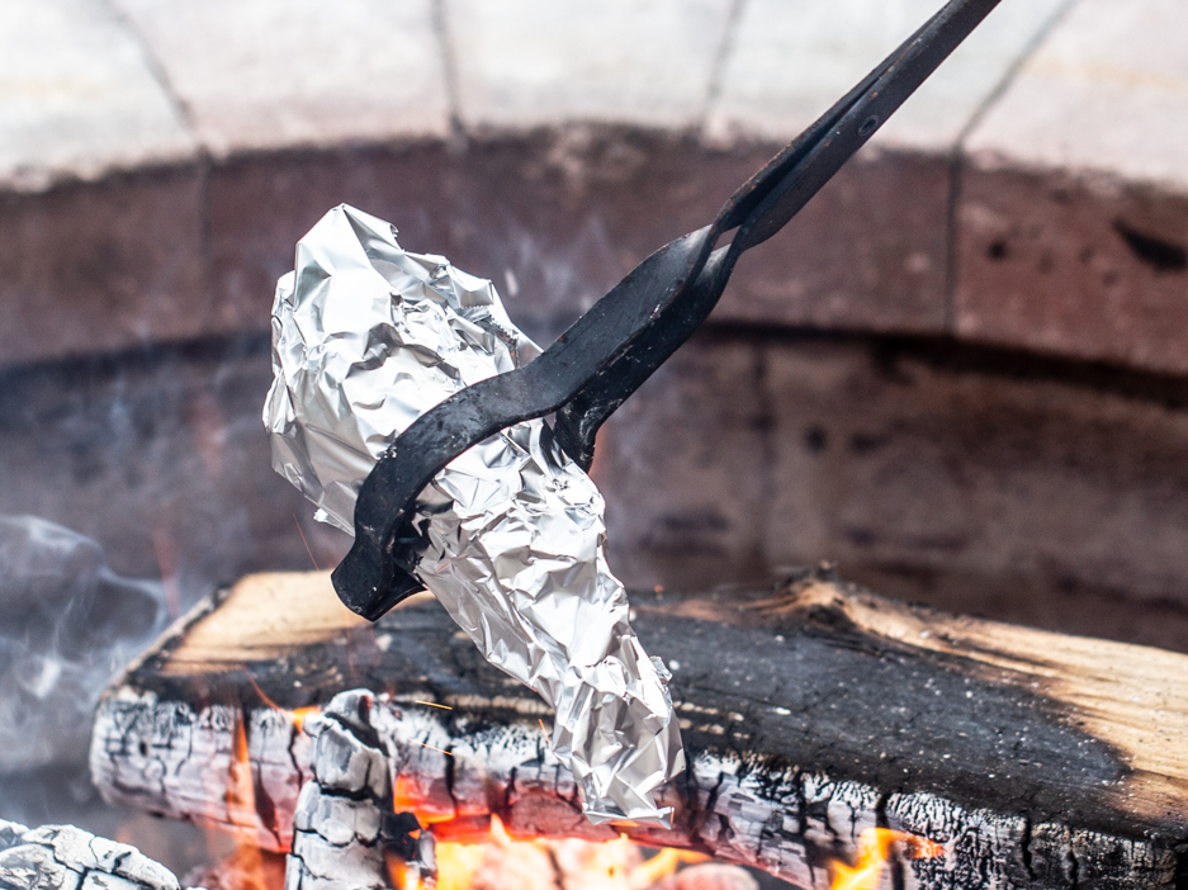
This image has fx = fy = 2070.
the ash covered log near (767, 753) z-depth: 66.1 cm
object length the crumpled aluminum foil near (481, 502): 18.9 cm
